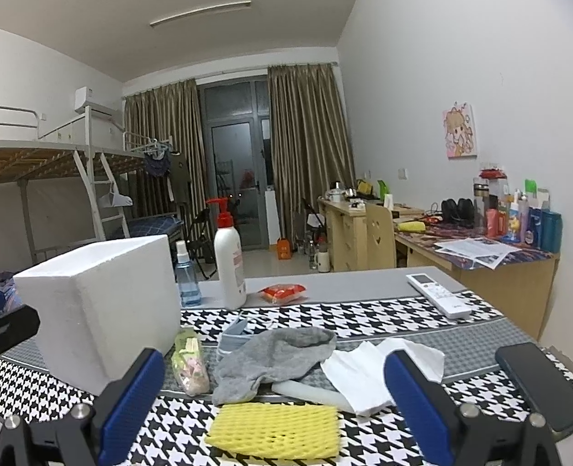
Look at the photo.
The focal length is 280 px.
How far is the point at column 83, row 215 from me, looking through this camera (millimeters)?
About 2692 millimeters.
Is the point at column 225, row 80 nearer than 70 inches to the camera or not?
No.
